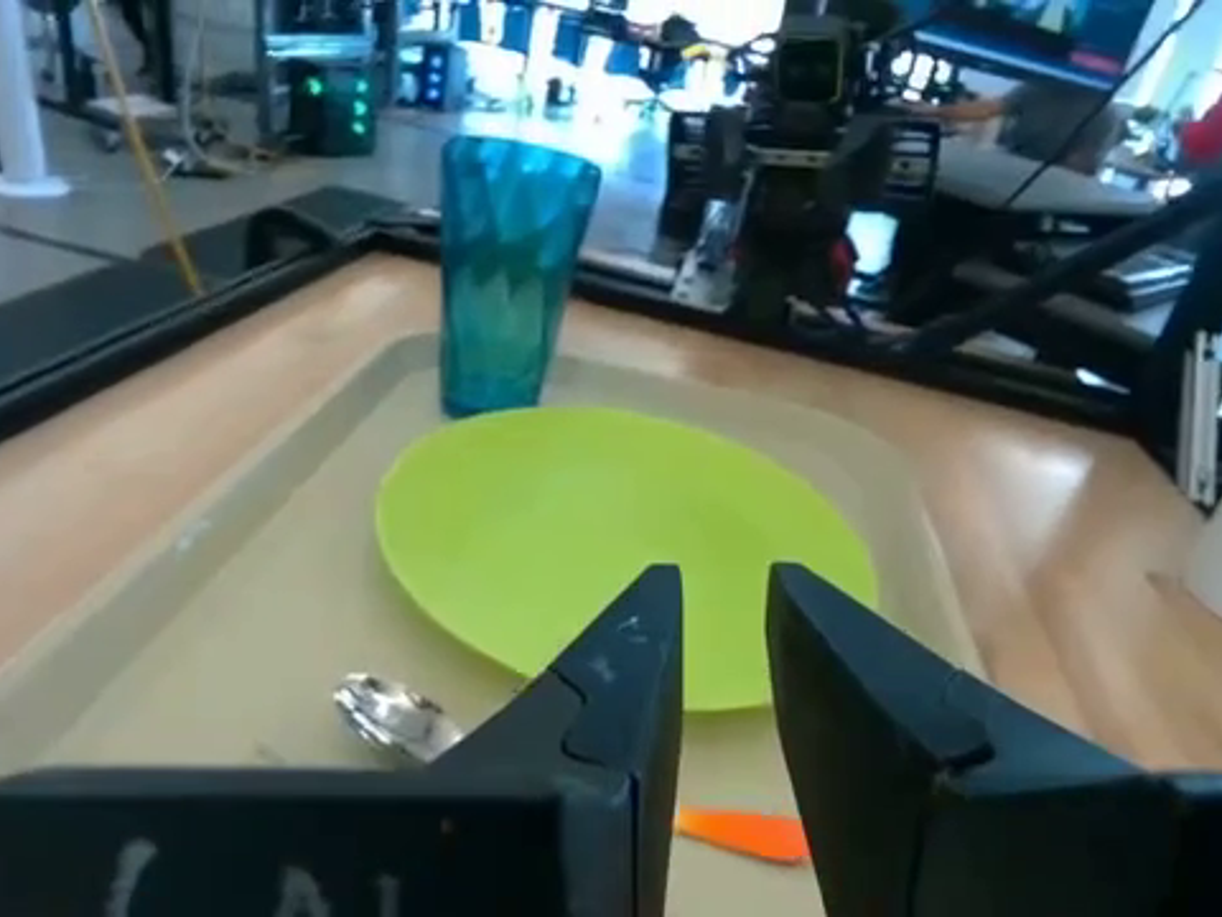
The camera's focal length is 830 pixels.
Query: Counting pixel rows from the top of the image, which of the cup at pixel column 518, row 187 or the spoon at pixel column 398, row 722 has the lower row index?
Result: the cup
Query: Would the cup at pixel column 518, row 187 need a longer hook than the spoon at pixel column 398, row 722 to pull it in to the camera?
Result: yes
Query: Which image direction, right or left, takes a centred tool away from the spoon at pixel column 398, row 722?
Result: right
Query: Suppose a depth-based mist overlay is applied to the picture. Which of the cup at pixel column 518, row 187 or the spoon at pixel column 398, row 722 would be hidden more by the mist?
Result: the cup
